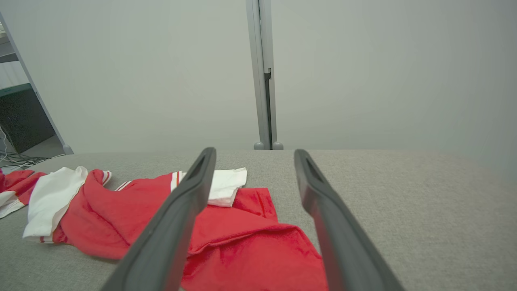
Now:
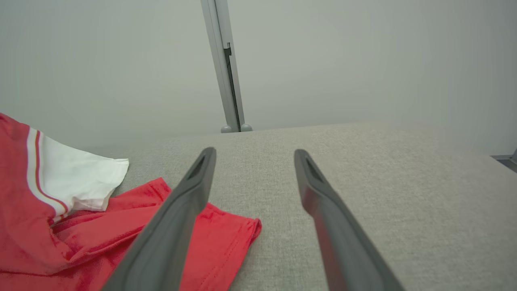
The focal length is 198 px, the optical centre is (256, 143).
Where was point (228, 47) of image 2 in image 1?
[268, 72]
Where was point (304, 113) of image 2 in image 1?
[335, 136]
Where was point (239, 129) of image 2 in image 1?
[271, 146]
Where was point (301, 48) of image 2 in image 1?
[337, 76]
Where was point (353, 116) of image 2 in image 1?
[385, 142]
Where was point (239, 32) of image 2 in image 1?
[280, 59]
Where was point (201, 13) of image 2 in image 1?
[248, 43]
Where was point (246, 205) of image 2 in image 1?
[292, 217]
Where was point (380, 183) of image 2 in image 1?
[416, 208]
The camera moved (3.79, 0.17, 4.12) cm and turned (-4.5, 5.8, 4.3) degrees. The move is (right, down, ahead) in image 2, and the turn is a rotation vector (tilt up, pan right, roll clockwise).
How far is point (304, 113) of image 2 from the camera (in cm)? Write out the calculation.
In image 1: (335, 136)
Lens distortion: small
Without the rotation = (335, 136) rotated by (4.5, -5.8, -4.3) degrees = (312, 116)
Shift in x = 312 − 304 = 8 px, too small to triangulate
Depth ≈ 65.3 cm
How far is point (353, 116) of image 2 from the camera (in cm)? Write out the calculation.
In image 1: (385, 142)
Lens distortion: small
Without the rotation = (385, 142) rotated by (4.5, -5.8, -4.3) degrees = (358, 118)
Shift in x = 358 − 353 = 5 px, too small to triangulate
Depth ≈ 64.7 cm
